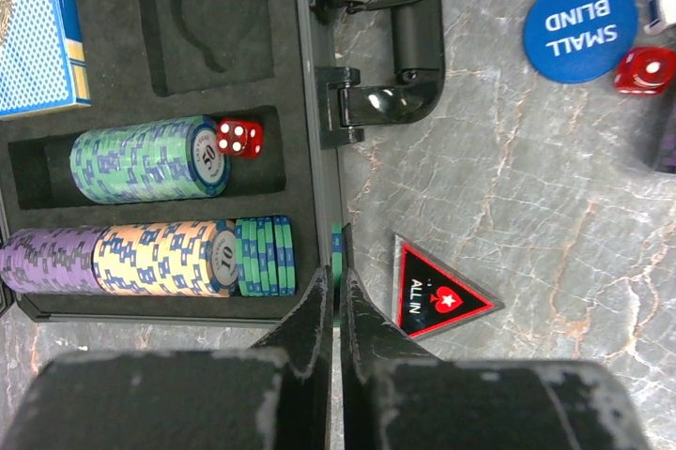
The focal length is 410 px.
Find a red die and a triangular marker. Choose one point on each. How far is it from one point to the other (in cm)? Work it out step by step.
Red die: at (649, 65), depth ≈ 17.6 cm
Triangular marker: at (438, 300), depth ≈ 22.5 cm
Gap across the image ≈ 13.8 cm
Depth gap = 22.5 − 17.6 = 4.9 cm
Total distance = √(gap across the image² + depth gap²) = √(13.8² + 4.9²) = 14.6 cm
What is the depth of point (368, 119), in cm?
18.9
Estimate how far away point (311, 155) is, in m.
0.184
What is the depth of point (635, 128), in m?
0.194
